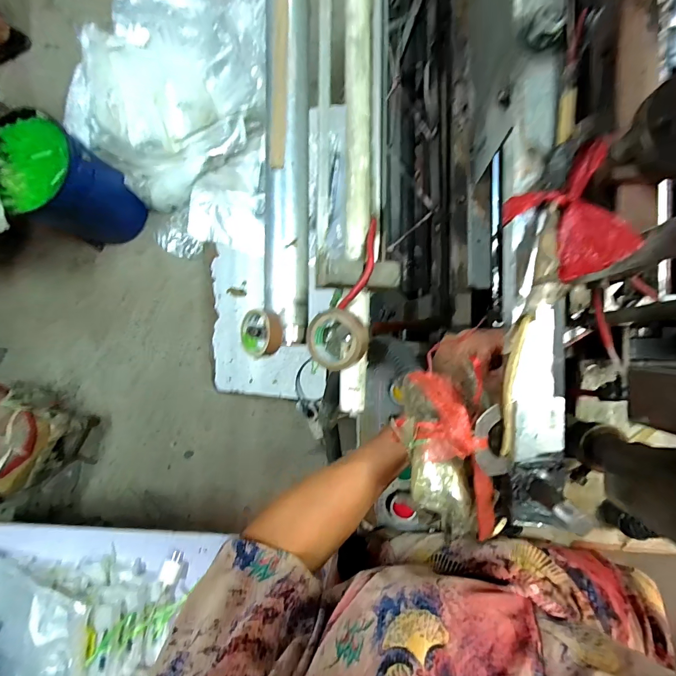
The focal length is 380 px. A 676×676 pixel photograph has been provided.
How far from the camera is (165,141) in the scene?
127.2cm

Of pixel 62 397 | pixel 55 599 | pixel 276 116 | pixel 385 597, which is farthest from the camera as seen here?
pixel 62 397

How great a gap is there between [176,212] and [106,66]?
1.524ft

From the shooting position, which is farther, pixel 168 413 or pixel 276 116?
pixel 168 413

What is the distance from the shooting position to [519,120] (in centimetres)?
22.9

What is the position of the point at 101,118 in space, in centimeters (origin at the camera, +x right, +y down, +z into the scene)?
(-71.3, -66.2, 114.3)

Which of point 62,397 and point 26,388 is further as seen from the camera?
point 62,397

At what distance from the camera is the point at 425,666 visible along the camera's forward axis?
7.93 inches

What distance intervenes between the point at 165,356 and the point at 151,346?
6.4cm

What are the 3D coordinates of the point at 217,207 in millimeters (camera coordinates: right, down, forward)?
(-439, -475, 1381)

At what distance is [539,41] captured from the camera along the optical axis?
223mm

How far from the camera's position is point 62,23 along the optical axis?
1402 millimetres

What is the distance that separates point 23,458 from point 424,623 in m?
1.465

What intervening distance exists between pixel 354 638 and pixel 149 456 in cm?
144.5

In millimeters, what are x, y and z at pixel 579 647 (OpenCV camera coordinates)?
(150, 193, 237)

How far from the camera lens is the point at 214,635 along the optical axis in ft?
0.830

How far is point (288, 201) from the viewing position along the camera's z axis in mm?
319

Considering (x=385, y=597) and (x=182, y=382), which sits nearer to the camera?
(x=385, y=597)

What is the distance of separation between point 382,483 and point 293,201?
0.247 metres

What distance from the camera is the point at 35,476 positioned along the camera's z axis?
1252 mm

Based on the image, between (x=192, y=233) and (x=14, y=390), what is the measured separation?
30.94 inches

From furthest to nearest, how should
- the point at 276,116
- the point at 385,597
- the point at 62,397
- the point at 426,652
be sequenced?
the point at 62,397, the point at 276,116, the point at 385,597, the point at 426,652

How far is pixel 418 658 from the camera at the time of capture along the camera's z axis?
8.00 inches
